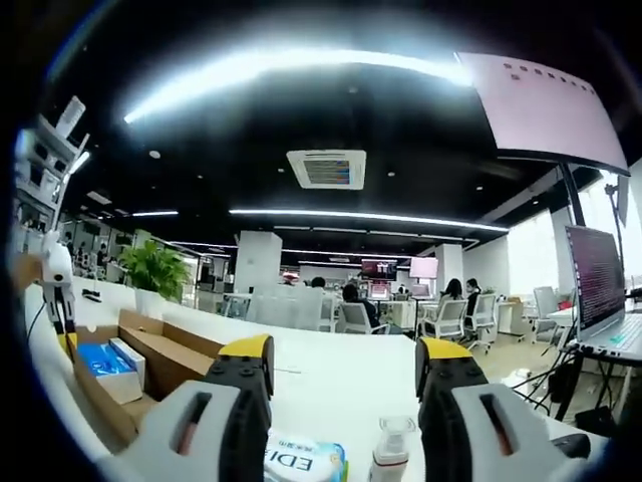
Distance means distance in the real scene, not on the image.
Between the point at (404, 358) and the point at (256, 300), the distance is 0.940 m.
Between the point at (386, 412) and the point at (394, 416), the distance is 0.020 m.
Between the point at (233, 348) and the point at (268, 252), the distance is 5.108 m.
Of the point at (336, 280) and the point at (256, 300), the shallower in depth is the point at (256, 300).
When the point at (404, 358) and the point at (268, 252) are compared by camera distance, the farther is the point at (268, 252).
